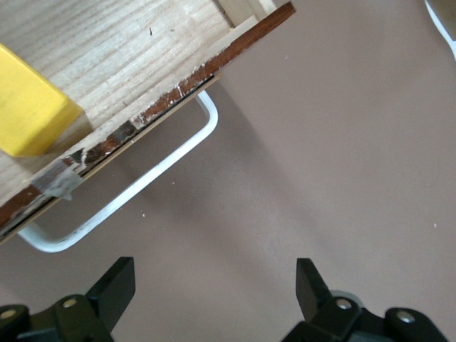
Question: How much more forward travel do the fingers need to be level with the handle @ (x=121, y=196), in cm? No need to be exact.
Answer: Roughly 7 centimetres ahead of the tips.

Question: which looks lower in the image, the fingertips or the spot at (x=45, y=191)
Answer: The fingertips are lower in the image.

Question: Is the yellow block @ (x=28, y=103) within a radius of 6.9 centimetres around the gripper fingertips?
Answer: No.

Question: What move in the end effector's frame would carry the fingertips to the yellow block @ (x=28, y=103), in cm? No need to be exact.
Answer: Move 11 centimetres left, 10 centimetres up and 1 centimetre forward.

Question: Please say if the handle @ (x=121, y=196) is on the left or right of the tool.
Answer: Confirmed: left.

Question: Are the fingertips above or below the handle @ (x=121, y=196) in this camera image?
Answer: The fingertips appear below the handle @ (x=121, y=196) in the camera image.

